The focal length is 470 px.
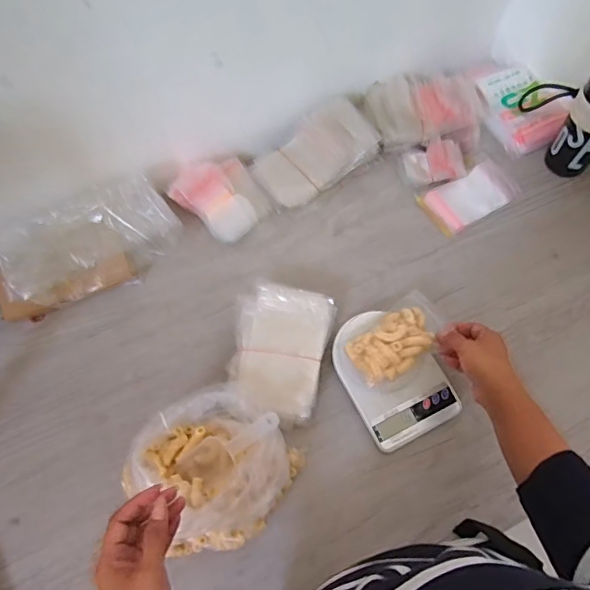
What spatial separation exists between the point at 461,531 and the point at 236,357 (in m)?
0.36

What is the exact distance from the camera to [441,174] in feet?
2.56

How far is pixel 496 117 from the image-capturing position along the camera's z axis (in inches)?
32.67

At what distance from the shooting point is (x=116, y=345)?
715mm

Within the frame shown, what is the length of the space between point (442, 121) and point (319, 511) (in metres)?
0.62

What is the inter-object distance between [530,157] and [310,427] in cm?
58.9

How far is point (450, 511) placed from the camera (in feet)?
1.99

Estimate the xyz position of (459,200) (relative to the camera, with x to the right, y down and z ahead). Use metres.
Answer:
(0.272, -0.155, 0.781)

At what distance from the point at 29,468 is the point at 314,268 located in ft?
1.60

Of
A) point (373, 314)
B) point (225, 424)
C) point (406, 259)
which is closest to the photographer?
point (225, 424)

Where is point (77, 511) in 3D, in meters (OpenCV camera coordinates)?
(-0.290, 0.289, 0.632)

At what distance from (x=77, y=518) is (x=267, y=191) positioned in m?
0.55

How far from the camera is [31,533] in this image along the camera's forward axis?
61.6 cm

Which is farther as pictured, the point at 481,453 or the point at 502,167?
the point at 502,167

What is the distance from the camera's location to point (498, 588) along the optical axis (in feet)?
0.85

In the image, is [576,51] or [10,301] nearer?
[10,301]

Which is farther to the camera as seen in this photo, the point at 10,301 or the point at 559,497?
the point at 10,301

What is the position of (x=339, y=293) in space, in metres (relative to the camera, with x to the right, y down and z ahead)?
(0.069, -0.002, 0.731)

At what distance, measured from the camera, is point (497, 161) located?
0.81 metres

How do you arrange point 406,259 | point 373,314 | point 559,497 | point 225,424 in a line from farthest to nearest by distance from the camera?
point 406,259 → point 373,314 → point 225,424 → point 559,497

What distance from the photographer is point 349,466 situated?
0.63 m

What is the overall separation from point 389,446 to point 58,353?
0.50 m

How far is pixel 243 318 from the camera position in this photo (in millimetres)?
668
